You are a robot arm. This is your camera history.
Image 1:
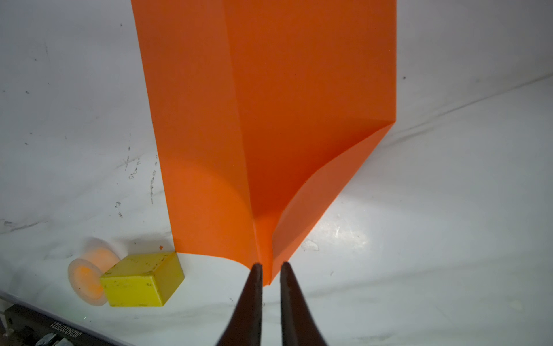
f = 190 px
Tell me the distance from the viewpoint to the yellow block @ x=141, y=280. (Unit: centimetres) 15.7 centimeters
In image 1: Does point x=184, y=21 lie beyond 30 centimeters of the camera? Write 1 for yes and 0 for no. 0
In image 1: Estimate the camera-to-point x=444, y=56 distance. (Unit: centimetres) 10.9 centimeters
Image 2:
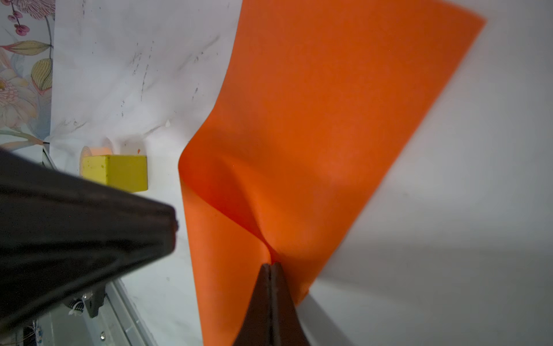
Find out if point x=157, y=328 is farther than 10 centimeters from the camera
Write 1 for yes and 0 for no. 1
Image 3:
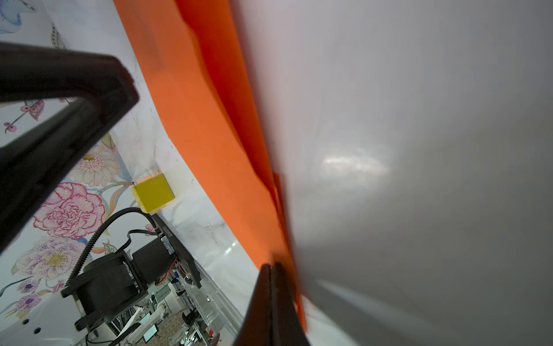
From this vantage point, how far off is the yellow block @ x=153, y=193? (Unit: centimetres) 20.1 centimeters
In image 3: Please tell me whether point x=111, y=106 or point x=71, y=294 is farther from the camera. Point x=71, y=294
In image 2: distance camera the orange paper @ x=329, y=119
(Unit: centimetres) 7.6 centimeters
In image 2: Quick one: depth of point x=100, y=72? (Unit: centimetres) 22.9 centimeters
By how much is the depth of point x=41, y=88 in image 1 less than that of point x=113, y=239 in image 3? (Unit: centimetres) 40.1 centimeters
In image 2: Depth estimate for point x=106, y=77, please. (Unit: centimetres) 21.9 centimeters
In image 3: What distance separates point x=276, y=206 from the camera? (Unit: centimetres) 7.2 centimeters
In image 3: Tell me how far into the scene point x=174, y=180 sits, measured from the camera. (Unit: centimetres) 18.2 centimeters
